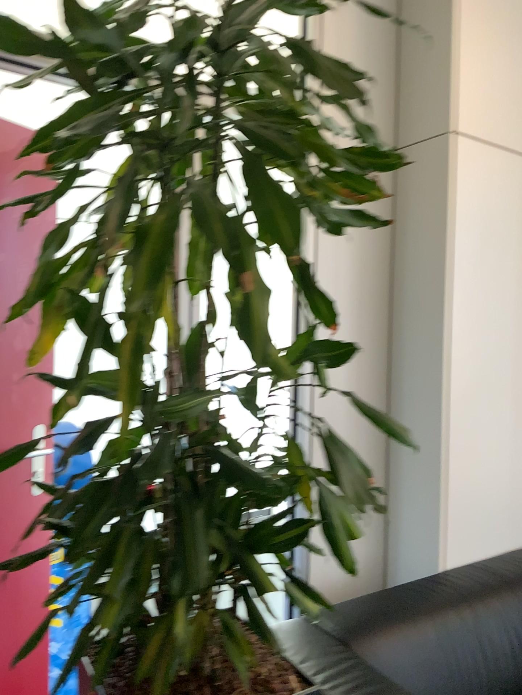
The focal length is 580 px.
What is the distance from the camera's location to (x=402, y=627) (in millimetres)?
1609

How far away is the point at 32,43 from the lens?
1.01 m

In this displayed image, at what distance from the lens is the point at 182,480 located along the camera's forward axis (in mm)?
1136

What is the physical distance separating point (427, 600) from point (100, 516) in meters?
1.18

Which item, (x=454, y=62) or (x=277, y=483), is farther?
(x=454, y=62)

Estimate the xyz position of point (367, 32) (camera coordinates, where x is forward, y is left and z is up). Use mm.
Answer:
(2068, -374, 1118)

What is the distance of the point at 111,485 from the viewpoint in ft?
3.08

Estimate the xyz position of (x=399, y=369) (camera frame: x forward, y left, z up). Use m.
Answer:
(2.14, -0.51, -0.09)

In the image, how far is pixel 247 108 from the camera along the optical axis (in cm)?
99

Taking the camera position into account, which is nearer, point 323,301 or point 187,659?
point 187,659

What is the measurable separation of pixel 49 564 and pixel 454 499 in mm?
1397

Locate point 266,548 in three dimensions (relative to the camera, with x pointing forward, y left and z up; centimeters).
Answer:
(107, -1, -37)

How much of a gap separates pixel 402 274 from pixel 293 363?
1244 mm

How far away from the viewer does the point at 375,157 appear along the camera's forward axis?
1094 mm

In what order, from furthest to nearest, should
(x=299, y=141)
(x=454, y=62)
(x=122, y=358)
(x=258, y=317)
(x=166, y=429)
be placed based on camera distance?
(x=454, y=62) > (x=166, y=429) > (x=299, y=141) > (x=122, y=358) > (x=258, y=317)

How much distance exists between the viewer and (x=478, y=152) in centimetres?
206

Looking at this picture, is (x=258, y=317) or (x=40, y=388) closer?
(x=258, y=317)

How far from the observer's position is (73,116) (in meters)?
1.00

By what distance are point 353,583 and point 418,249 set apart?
1.22m

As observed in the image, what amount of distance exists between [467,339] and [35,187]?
1.60 meters

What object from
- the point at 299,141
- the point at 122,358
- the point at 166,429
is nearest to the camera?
the point at 122,358

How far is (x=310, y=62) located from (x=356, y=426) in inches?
58.2

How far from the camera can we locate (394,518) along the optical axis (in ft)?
6.93
